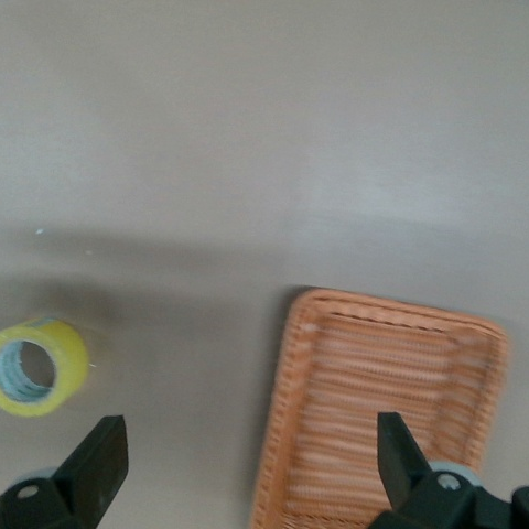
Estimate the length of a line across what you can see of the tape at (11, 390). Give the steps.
Real size ≈ 10.9 cm
Edge pixels: (19, 324), (50, 411)
Size in pixels = √((50 - 19)² + (411 - 324)²) = 92 px
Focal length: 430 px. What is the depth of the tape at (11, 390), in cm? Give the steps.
Depth = focal length × real size / size in pixels = 430 × 10.9 / 92 = 50.9 cm
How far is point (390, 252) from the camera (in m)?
0.519
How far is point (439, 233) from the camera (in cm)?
51.6
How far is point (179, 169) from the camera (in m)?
0.513
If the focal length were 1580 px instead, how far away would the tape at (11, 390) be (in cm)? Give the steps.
Depth = focal length × real size / size in pixels = 1580 × 10.9 / 92 = 187.2 cm
